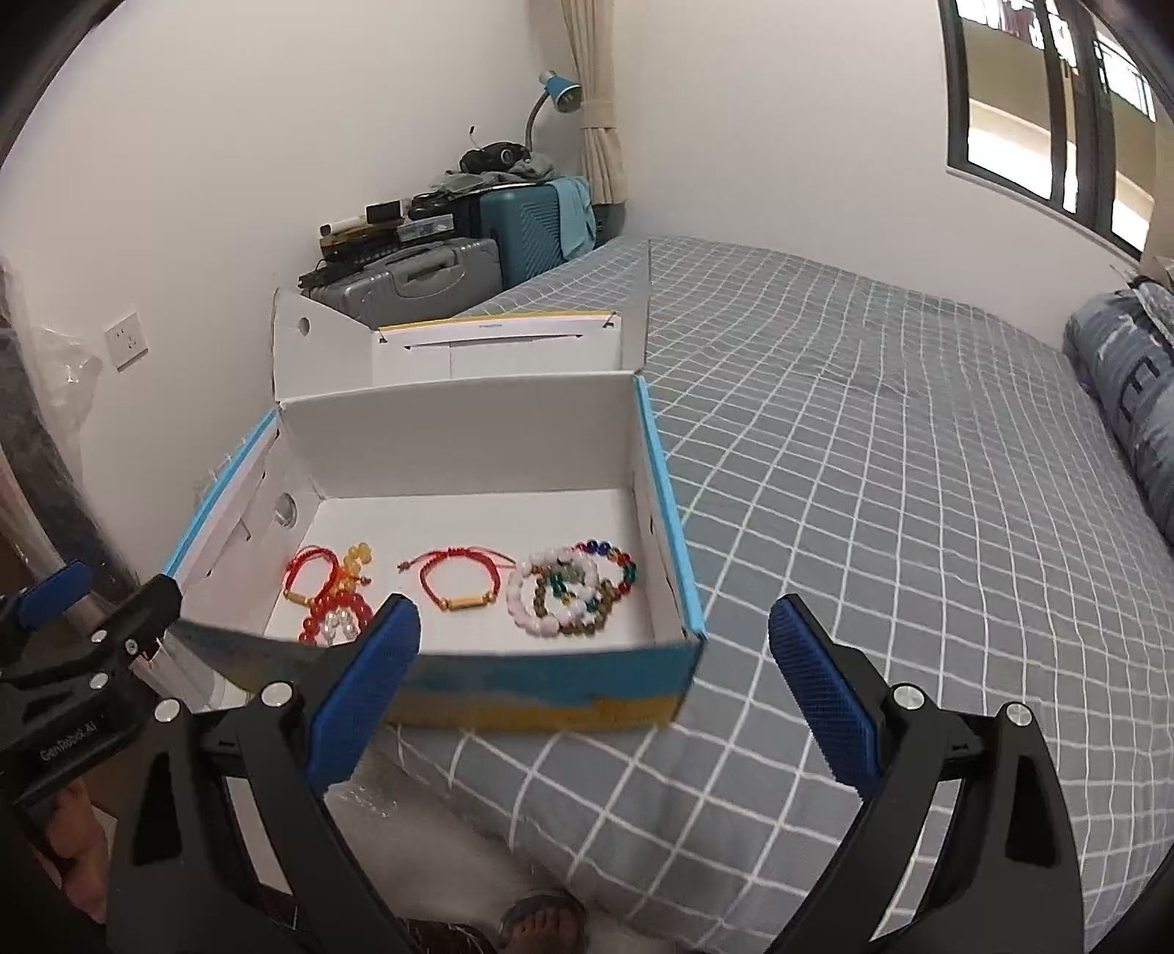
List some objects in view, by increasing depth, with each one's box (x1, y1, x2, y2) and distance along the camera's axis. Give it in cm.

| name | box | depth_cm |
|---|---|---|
| multicolored bead bracelet | [506, 541, 635, 638] | 32.1 |
| red string bracelet | [398, 547, 516, 611] | 35.8 |
| open cardboard box | [167, 292, 704, 729] | 38.1 |
| gray suitcase | [310, 238, 502, 329] | 89.4 |
| teal suitcase | [454, 183, 564, 289] | 100.0 |

